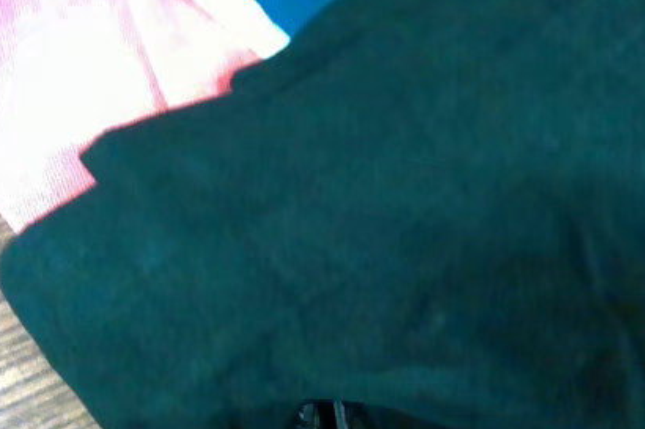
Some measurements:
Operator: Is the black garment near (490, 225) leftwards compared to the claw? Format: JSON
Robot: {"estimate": false}
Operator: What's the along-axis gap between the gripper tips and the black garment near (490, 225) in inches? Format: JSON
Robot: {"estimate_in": 2.0}
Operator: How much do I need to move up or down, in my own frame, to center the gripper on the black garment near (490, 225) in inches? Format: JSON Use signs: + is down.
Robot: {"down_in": -0.7}
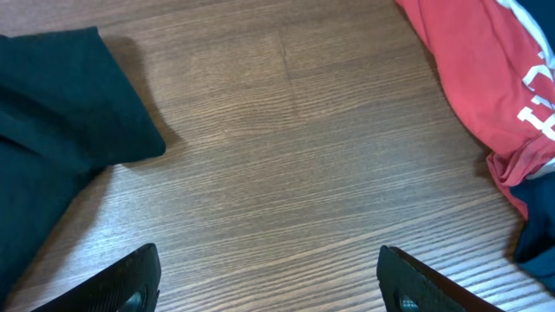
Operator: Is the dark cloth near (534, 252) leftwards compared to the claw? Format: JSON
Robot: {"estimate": false}
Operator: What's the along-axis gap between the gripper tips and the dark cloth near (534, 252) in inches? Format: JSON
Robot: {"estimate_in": 5.0}
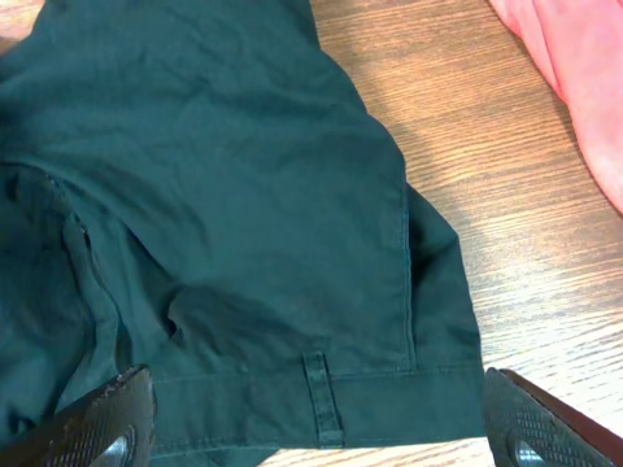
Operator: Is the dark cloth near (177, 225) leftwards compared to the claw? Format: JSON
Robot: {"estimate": true}
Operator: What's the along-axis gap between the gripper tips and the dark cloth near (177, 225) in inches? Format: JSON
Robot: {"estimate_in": 6.8}
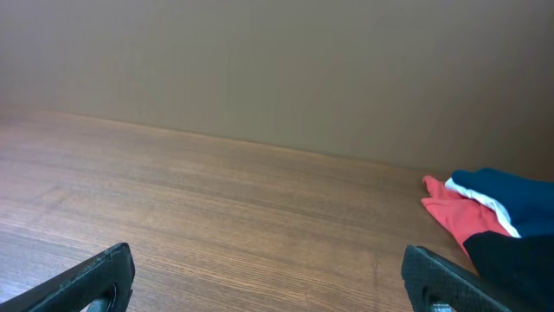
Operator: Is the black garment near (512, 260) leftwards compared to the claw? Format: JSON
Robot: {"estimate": false}
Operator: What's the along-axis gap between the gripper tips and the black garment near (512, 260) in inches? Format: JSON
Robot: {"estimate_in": 6.6}
